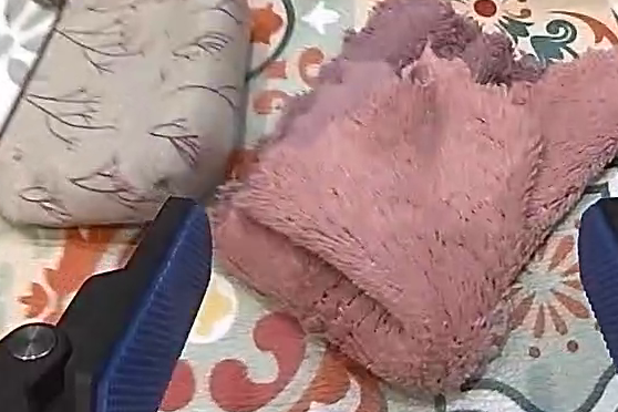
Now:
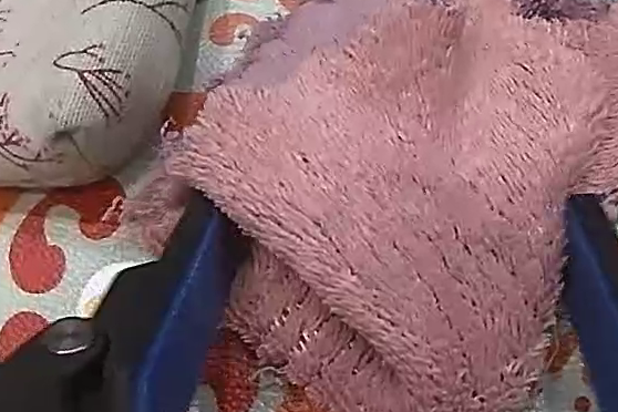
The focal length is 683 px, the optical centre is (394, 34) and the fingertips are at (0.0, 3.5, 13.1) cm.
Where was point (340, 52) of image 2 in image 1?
[351, 120]
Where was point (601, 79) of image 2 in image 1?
[537, 124]
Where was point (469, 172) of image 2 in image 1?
[444, 194]
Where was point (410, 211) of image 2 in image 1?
[407, 221]
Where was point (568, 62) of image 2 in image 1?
[513, 114]
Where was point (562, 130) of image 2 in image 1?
[507, 162]
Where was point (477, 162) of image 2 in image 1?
[450, 187]
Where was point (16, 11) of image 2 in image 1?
[106, 96]
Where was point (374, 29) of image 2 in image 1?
[374, 103]
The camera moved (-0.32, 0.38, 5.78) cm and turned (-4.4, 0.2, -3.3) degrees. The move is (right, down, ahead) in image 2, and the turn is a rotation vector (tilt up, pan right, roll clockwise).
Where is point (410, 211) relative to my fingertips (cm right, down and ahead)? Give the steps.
Match in image 1: (407, 221)
Lens distortion: small
With the camera's turn undone = (407, 221) rotated by (4.4, -0.2, 3.3) degrees = (395, 166)
Parallax in y = 166 - 211 = -45 px
Pixels from centre = 166 - 34 = 132 px
Depth = (focal length · move down - pixels from centre · move ahead) / parallax = (683 · 0.38 - 132 · 5.78) / (-45) = (259.54 - 762.96) / (-45) = -503.42 / (-45) = 11.2 cm
Right of the camera = (x - centre x) · depth / focal length = (410 - 394) · 11.2 / 683 = 0.3 cm
Down from the camera = (y - centre y) · depth / focal length = (211 - 34) · 11.2 / 683 = 2.9 cm
From the fingertips = (right, down, depth) - fingertips = (0.3, 2.9, 11.2) - (0.0, 3.5, 13.1) = (0.3, -0.6, -1.9) cm
Between the fingers? yes
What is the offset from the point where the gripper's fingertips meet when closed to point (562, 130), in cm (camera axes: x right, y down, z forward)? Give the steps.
Match in image 1: (507, 162)
Lens distortion: small
With the camera's turn undone = (507, 162) rotated by (4.4, -0.2, 3.3) degrees = (497, 114)
Parallax in x = 497 - 562 = -65 px
Pixels from centre = 497 - 394 = 103 px
Depth = (focal length · move right - pixels from centre · move ahead) / parallax = (683 · (-0.32) - 103 · 5.78) / (-65) = (-218.56 - 595.34) / (-65) = -813.9 / (-65) = 12.5 cm
Right of the camera = (x - centre x) · depth / focal length = (562 - 394) · 12.5 / 683 = 3.1 cm
Down from the camera = (y - centre y) · depth / focal length = (130 - 34) · 12.5 / 683 = 1.8 cm
From the fingertips = (right, down, depth) - fingertips = (3.1, 1.8, 12.5) - (0.0, 3.5, 13.1) = (3.1, -1.7, -0.6) cm
Between the fingers? maybe
